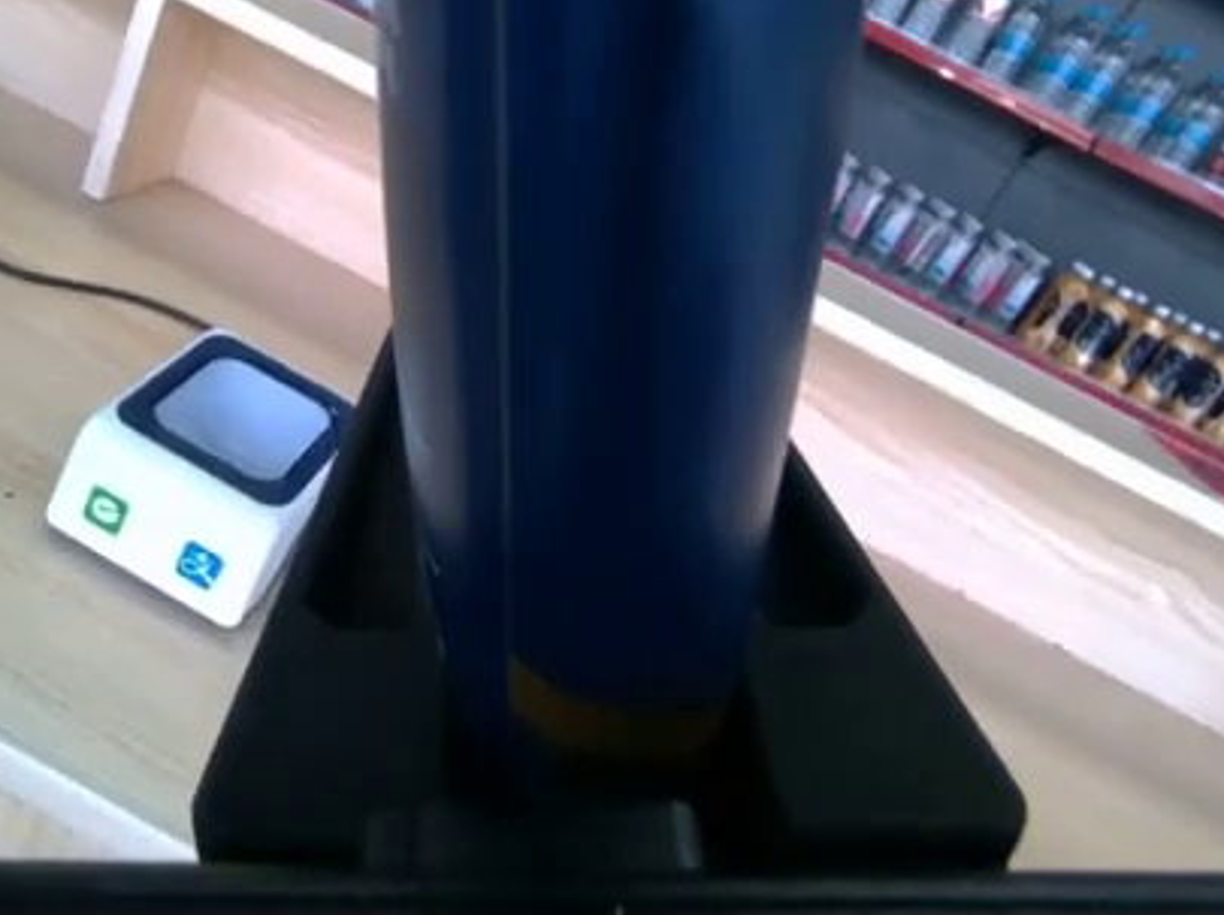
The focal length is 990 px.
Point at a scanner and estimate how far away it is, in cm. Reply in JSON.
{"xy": [207, 469], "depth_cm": 39.2}
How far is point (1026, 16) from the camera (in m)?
1.893
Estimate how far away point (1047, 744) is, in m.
0.613
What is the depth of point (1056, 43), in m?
1.892
